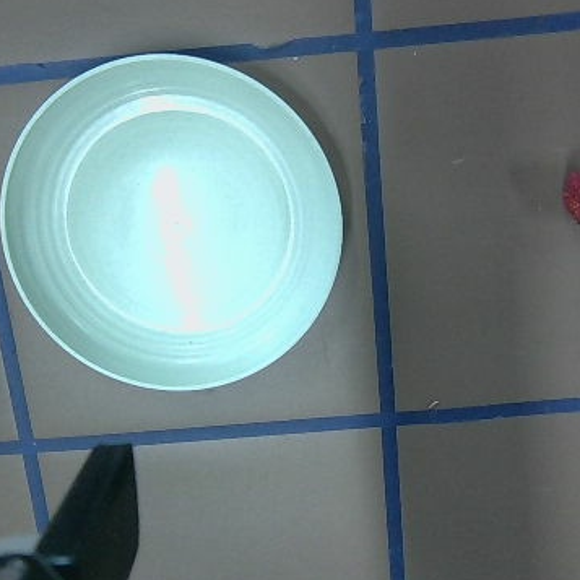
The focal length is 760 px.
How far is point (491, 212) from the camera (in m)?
0.457
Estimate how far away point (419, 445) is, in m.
0.498
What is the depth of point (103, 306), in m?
0.465
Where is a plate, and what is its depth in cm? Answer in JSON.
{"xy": [171, 212], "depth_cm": 45.2}
